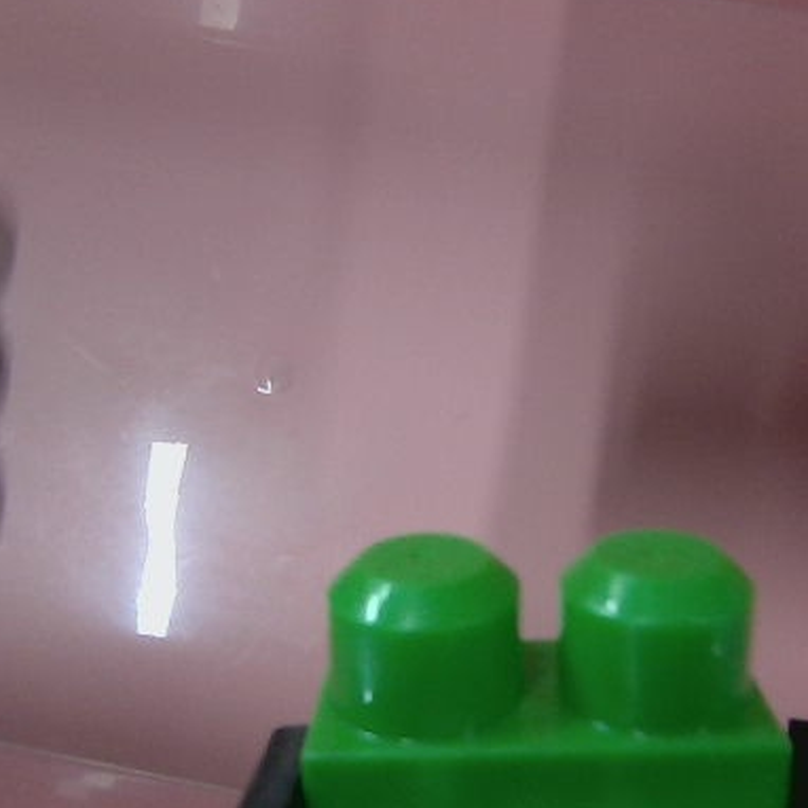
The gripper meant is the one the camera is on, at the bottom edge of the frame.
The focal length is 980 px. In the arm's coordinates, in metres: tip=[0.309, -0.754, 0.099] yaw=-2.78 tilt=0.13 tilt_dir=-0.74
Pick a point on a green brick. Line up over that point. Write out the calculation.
Green brick: at (597, 770)
Where the gripper would land: (552, 771)
Error right in the picture ≈ 0.006 m
Error up in the picture ≈ 0.010 m
Picture right, in the arm's axes = (cos(yaw), sin(yaw)) = (cos(-2.78), sin(-2.78)) = (-0.935, -0.354)
Picture up, in the arm's axes = (-sin(yaw), cos(yaw)) = (0.354, -0.935)
Move = error right × picture right + error up × picture up = 0.006 × (-0.935, -0.354) + 0.010 × (0.354, -0.935) = (-0.002, -0.011) m
Goal = tip + move = (0.309, -0.754) + (-0.002, -0.011) = (0.307, -0.765) m
Distance to move = √((-0.002)² + (-0.011)²) = 0.011 m
Lined up to begin with (within 0.02 m)? 0.011 < 0.02, so yes
